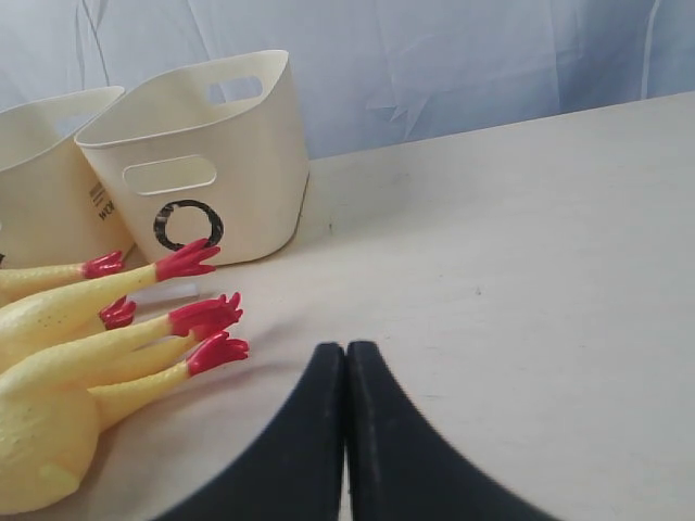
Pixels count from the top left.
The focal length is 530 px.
Straight-line distance, point [190, 414] to point [222, 38] (millimetres)?
approximately 562 mm
Depth-wise, which is further back, point [558, 111] or point [391, 455]?
point [558, 111]
how far away is point [190, 414] from the camera in this shot
Give it in millimetres.
approximately 365 mm
